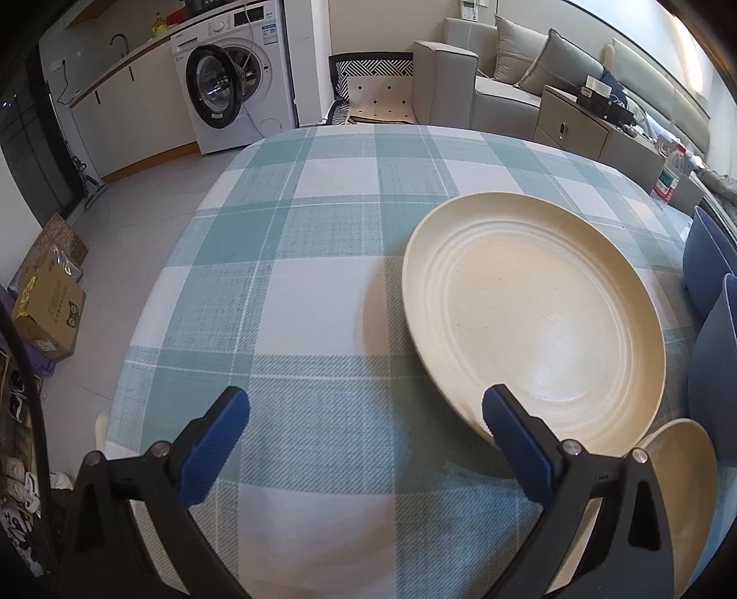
depth difference (pixel <191, 210> farther than pixel <332, 264>) ... 839 mm
larger camera distance pixel <254, 170> or pixel <339, 108> ... pixel <339, 108>
point-to-point distance pixel <215, 108>–pixel <191, 210> ... 578 mm
pixel <414, 478> depth ... 113 mm
measured depth of pixel <215, 108> ... 1016 mm
